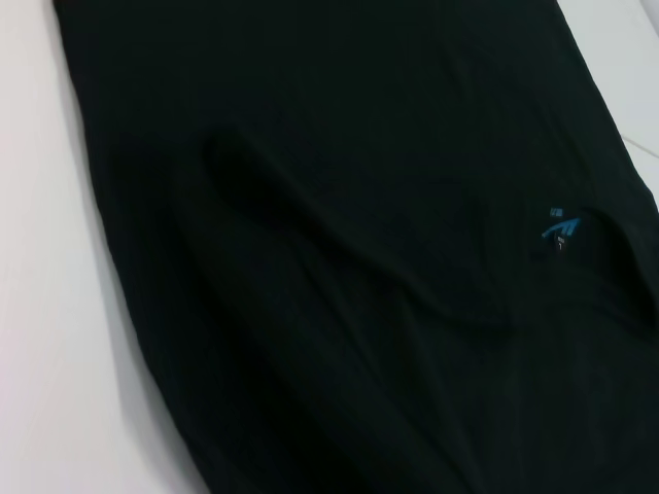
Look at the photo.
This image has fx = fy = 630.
1. Next, the distance between pixel <430, 132> and pixel <351, 174>.
(A) 13.9 centimeters
(B) 5.3 centimeters
(C) 8.6 centimeters
C
2. From this vantage point, how far off is pixel <351, 174>?
(A) 15.0 centimeters
(B) 29.7 centimeters
B
3. Compute the depth of pixel <334, 198> in camera coordinates.
(A) 17.6 centimeters
(B) 44.0 centimeters
(C) 27.9 centimeters
C
4. Depth to pixel <98, 62>, please.
(A) 82.4 centimeters
(B) 43.3 centimeters
(C) 22.7 centimeters
(D) 156.8 centimeters
C
5. Is pixel <560, 116> nearer to the camera than pixel <87, 462>, or the other way round?
(A) pixel <87, 462>
(B) pixel <560, 116>
A
6. Depth reading at pixel <430, 132>?
(A) 11.2 centimeters
(B) 20.1 centimeters
(C) 36.0 centimeters
C
7. If I'm looking through this camera, how far away is pixel <170, 302>?
(A) 20.6 centimeters
(B) 70.5 centimeters
(C) 38.1 centimeters
A
8. What's the distance between pixel <560, 116> and pixel <98, 62>?
(A) 37.7 centimeters
(B) 85.9 centimeters
(C) 129.8 centimeters
(D) 56.9 centimeters
A
